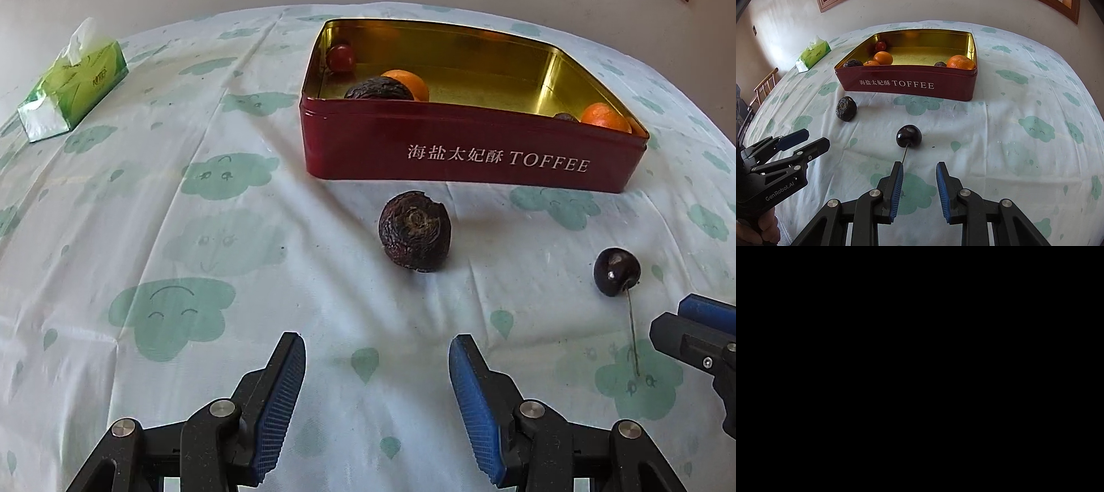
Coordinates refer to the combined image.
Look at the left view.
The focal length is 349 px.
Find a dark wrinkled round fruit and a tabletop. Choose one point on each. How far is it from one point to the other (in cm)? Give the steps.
Dark wrinkled round fruit: at (415, 231), depth ≈ 15.4 cm
Tabletop: at (148, 235), depth ≈ 16.8 cm
Difference across the image ≈ 14.8 cm
Depth difference = 16.8 − 15.4 = 1.4 cm
Total distance = √(difference across the image² + depth difference²) = √(14.8² + 1.4²) = 14.9 cm
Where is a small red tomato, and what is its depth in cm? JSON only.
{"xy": [341, 57], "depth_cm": 27.8}
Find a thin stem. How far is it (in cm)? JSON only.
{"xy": [633, 330], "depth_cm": 14.5}
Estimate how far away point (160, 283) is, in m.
0.151
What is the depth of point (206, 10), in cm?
55.0
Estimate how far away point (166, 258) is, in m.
0.160
